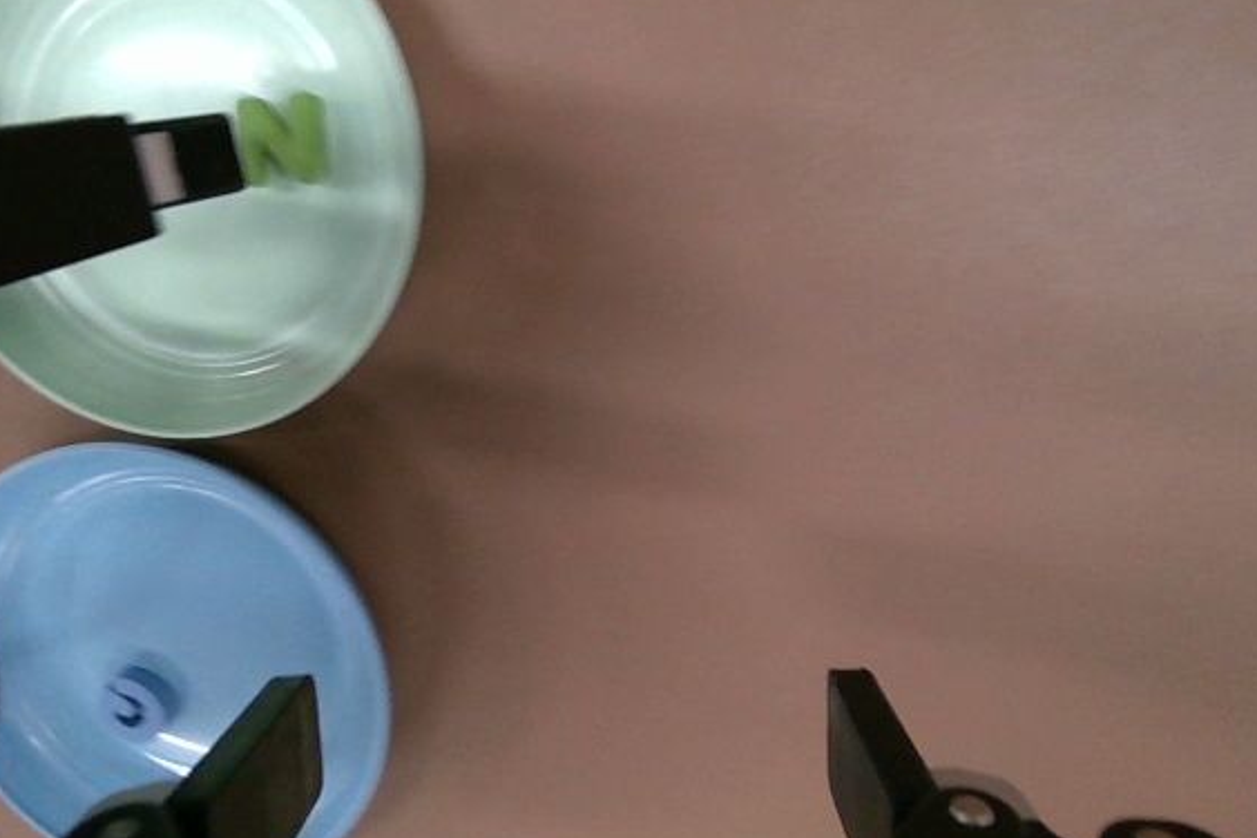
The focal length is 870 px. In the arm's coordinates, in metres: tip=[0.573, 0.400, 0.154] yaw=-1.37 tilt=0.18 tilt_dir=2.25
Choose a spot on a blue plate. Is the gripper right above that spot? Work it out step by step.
Blue plate: at (144, 579)
Where the gripper would land: (667, 451)
Error right in the picture ~ -0.218 m
Error up in the picture ~ -0.062 m
Picture right, in the arm's axes = (cos(yaw), sin(yaw)) = (cos(-1.37), sin(-1.37)) = (0.199, -0.980)
Picture up, in the arm's axes = (-sin(yaw), cos(yaw)) = (0.980, 0.199)
Move = error right * picture right + error up * picture up = -0.218 * (0.199, -0.980) + (-0.062) * (0.980, 0.199) = (-0.104, 0.201) m
Goal = tip + move = (0.573, 0.400) + (-0.104, 0.201) = (0.469, 0.601) m
Length of the move = sqrt((-0.104)**2 + 0.201**2) = 0.226 m
Lined up (within 0.02 m)? 0.226 >= 0.02, so no
